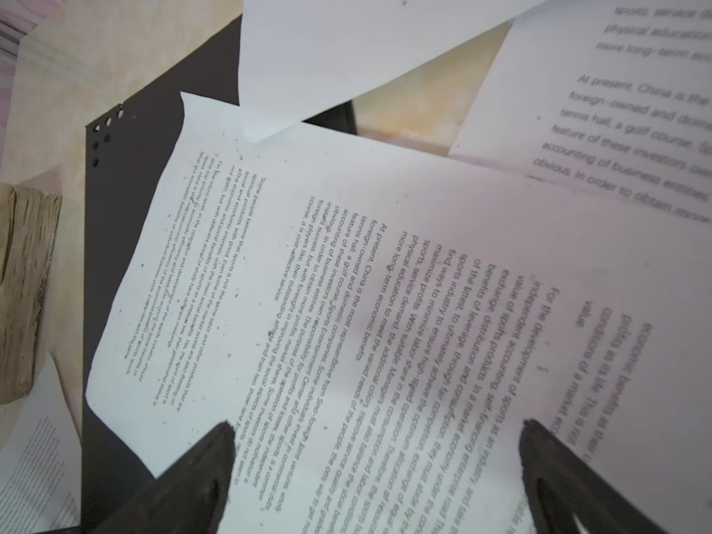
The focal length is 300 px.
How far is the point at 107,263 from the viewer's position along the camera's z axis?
0.254 meters

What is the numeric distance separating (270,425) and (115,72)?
34.1 centimetres

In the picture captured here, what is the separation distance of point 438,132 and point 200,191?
0.157 m

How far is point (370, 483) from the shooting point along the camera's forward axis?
129 millimetres

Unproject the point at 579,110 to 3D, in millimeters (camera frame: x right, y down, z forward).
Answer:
(83, -54, 106)

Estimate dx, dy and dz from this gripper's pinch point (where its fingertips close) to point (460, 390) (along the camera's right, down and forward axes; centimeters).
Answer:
(3.6, -0.5, 2.0)

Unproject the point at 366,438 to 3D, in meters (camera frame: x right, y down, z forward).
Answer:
(0.005, 0.071, 0.132)

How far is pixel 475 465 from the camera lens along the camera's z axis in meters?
0.110

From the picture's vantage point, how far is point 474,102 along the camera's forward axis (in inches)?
4.93

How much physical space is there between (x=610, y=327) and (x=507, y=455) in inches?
2.15

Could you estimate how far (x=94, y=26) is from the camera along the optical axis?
13.23 inches

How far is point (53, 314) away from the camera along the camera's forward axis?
311 millimetres

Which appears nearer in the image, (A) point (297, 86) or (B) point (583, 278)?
(B) point (583, 278)

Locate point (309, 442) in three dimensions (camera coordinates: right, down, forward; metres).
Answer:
(-0.022, 0.079, 0.146)

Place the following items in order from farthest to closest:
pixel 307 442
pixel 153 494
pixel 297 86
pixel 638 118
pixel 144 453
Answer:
pixel 144 453 > pixel 297 86 > pixel 307 442 > pixel 638 118 > pixel 153 494

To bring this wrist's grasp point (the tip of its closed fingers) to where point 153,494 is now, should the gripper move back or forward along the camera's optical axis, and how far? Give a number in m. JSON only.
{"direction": "back", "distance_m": 0.025}

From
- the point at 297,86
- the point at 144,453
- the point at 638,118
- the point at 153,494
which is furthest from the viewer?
the point at 144,453

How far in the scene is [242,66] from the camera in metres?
0.198

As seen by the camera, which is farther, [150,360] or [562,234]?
[150,360]

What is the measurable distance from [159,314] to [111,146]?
162 millimetres

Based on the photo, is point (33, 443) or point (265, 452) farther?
point (33, 443)

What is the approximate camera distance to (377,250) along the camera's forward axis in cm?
14.0

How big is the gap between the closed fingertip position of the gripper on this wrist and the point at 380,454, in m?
0.042

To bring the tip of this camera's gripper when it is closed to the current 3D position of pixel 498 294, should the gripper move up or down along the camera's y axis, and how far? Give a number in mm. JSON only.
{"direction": "up", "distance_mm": 41}

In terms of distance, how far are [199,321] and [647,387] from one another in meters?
0.213

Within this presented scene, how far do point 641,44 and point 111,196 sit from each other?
0.345m

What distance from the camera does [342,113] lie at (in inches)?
6.21
